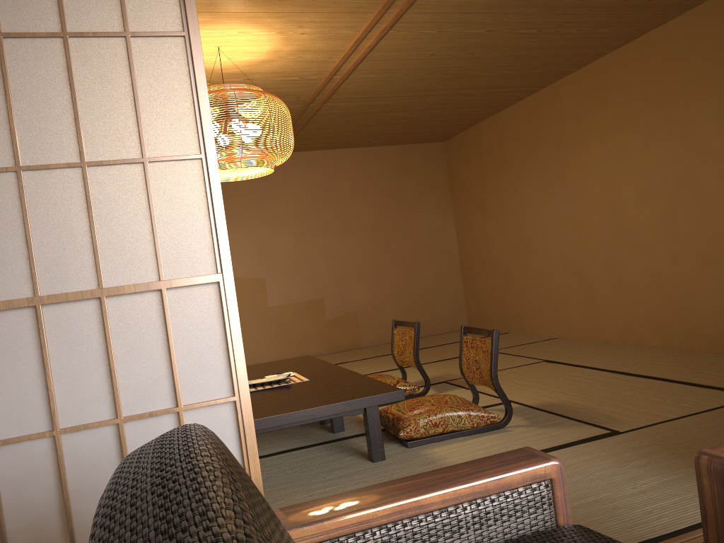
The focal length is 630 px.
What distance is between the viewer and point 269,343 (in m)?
7.49

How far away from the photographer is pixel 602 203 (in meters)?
5.60

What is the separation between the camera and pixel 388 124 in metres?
6.84

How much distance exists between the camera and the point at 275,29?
12.6 ft

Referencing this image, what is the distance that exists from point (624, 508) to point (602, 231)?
12.6 ft

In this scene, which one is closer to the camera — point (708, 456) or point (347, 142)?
point (708, 456)

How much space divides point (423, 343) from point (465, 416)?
406 cm

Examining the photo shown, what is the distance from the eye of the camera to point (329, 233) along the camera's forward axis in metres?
7.76

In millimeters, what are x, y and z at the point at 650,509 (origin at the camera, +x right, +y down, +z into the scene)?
(1017, 794, 2208)

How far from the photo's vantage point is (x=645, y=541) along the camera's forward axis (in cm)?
198

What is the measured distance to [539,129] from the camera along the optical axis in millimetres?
6312

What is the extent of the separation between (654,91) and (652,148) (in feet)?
1.43

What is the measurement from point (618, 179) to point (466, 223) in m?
2.77

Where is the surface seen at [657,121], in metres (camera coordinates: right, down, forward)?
(2.31, -1.27, 4.90)

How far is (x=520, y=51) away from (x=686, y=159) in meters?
1.50

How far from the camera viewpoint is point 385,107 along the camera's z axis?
6.07 metres

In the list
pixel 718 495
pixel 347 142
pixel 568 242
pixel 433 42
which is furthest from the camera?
pixel 347 142

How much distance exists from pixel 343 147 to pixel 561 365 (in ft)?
13.3

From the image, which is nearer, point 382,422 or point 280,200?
point 382,422

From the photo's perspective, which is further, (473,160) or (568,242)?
(473,160)

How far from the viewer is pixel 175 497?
0.64 meters

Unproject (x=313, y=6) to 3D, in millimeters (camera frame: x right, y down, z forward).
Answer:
(-277, -1588, 3589)

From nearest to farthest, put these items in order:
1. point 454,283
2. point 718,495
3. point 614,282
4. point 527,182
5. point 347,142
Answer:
point 718,495, point 614,282, point 527,182, point 347,142, point 454,283
